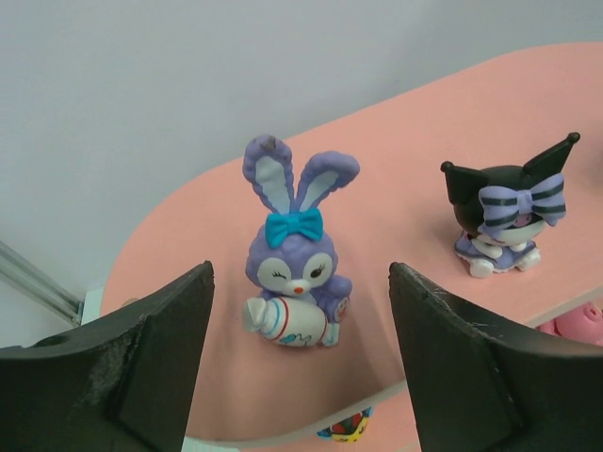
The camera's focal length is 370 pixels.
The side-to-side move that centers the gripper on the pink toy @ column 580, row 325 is 210 mm right.
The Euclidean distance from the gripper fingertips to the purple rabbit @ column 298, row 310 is 17 mm.
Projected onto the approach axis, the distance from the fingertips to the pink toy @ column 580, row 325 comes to 36 mm.
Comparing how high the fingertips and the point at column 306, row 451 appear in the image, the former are higher.
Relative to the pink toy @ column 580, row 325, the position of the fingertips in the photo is higher.
